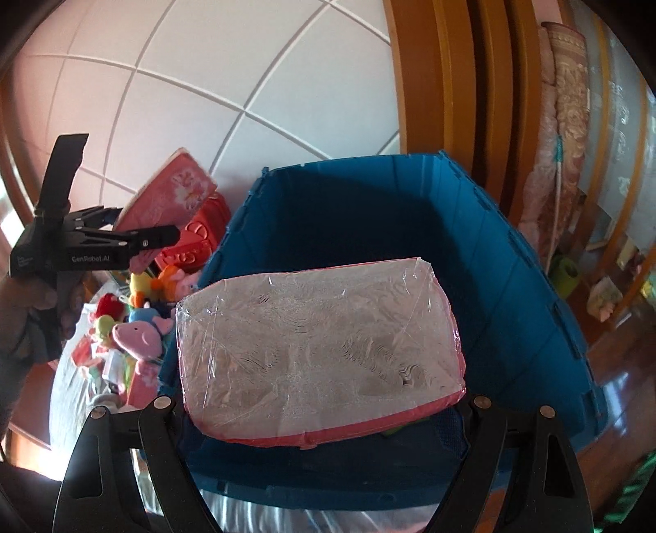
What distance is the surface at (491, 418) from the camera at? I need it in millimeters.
61 millimeters
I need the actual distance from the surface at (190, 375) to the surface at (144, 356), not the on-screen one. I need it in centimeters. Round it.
50 centimeters
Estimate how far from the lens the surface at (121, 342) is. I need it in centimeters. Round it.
39 centimeters
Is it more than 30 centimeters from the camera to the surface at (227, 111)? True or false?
true
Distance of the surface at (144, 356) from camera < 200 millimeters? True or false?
false
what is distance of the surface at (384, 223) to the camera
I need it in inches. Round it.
23 inches
